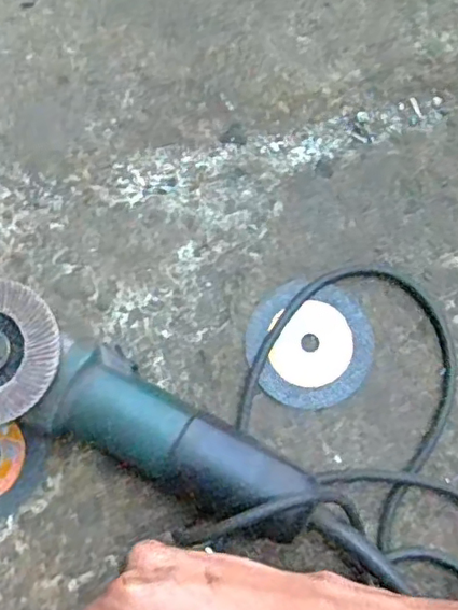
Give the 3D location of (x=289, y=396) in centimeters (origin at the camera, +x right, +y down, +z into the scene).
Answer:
(4.9, 7.2, 52.4)

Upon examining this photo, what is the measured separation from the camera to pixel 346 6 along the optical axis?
22.69 inches

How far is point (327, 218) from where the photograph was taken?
21.48 inches

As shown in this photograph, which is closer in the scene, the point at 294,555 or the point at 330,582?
the point at 330,582

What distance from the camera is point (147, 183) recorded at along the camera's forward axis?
0.57 metres

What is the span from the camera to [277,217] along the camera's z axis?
54.9 centimetres

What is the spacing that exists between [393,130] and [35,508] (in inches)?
17.08

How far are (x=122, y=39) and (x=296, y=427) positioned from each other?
0.38 m

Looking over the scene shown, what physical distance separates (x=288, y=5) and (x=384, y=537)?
468mm

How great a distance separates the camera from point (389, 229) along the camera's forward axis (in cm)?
54.0

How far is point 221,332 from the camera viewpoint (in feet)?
1.77

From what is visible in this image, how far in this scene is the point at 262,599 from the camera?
32.7 cm

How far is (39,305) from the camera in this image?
449mm

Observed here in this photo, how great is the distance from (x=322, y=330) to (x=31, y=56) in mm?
363

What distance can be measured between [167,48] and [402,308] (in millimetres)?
315

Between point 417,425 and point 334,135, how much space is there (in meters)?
0.26

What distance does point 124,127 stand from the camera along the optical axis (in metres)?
0.58

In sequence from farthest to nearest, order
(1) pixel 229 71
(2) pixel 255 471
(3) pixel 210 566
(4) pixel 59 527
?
(1) pixel 229 71, (4) pixel 59 527, (2) pixel 255 471, (3) pixel 210 566

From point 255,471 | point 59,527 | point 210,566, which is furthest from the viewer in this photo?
point 59,527

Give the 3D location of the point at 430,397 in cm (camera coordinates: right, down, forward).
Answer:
(16.3, 7.4, 51.9)

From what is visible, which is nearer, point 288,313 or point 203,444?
point 203,444

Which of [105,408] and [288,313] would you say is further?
[288,313]

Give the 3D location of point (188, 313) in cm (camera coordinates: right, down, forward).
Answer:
(-3.4, 0.6, 54.8)
